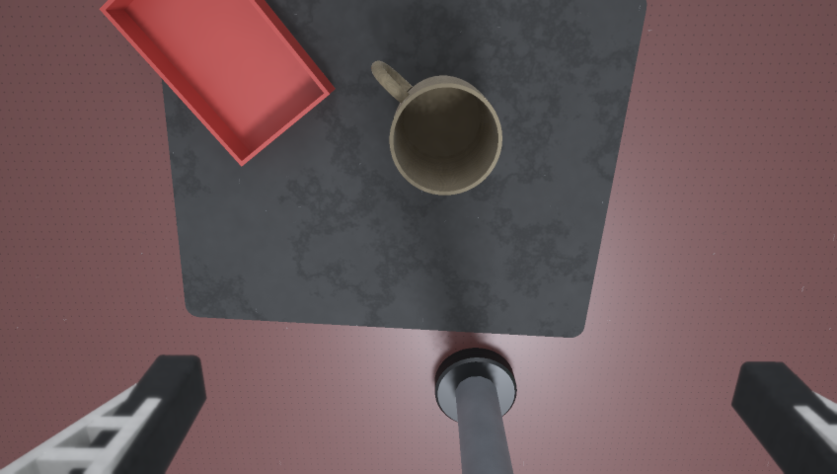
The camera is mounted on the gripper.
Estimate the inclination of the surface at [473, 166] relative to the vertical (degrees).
2

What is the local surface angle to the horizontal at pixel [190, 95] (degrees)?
89

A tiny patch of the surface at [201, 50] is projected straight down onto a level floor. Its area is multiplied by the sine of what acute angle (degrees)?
90

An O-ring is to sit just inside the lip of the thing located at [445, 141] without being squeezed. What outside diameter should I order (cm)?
8

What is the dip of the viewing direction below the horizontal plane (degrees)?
68

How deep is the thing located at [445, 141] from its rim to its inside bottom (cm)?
10

